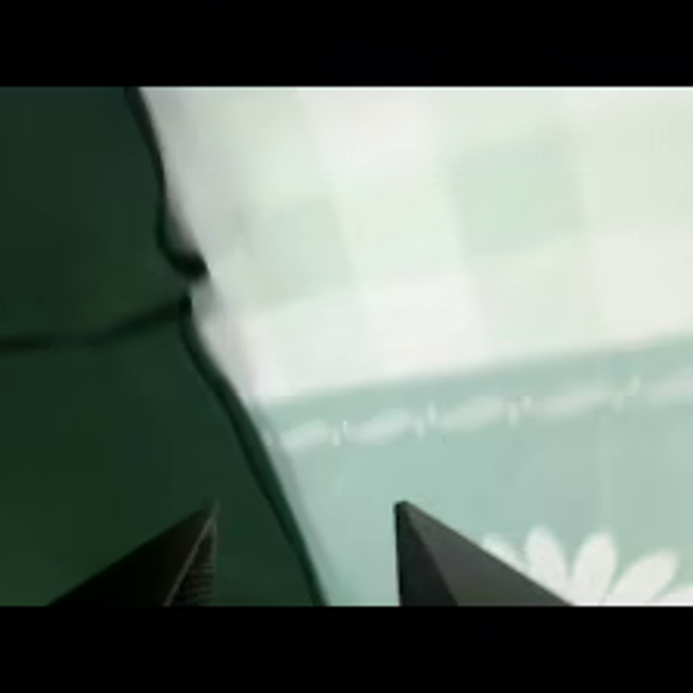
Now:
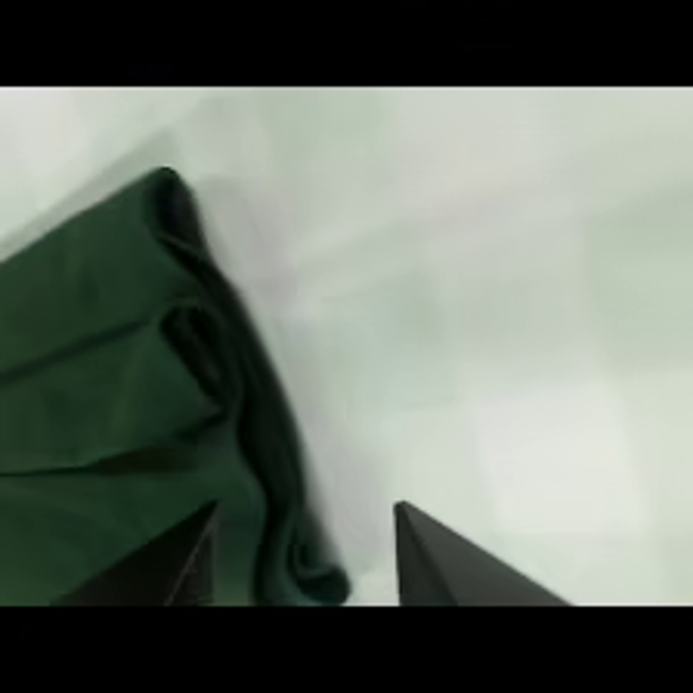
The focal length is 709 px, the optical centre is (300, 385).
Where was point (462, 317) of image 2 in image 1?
out of view
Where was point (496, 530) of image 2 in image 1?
[323, 184]
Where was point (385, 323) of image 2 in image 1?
out of view
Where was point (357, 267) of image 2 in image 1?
out of view
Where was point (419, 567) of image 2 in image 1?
on the gripper
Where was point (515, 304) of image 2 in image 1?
out of view
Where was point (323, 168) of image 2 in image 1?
out of view
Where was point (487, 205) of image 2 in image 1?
out of view
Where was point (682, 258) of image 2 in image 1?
out of view
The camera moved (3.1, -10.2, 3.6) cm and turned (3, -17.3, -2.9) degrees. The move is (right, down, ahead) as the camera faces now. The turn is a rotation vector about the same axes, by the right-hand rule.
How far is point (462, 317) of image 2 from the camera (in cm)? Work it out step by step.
In image 1: out of view, so can't triangulate
Depth ≈ 19.6 cm
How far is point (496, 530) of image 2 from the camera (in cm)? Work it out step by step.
In image 1: (323, 184)
Lens distortion: small
With the camera's turn undone = (323, 184) rotated by (-3, 17.3, 2.9) degrees = (554, 220)
Parallax in y = 220 − 530 = -310 px
Pixels from centre = 220 − 385 = -165 px
Depth = (focal length × move down − pixels from centre × move ahead) / parallax = (709 × (-10.2) − (-165) × 3.6) / (-310) = (-7231.8 − (-594)) / (-310) = -6637.8 / (-310) = 21.4 cm
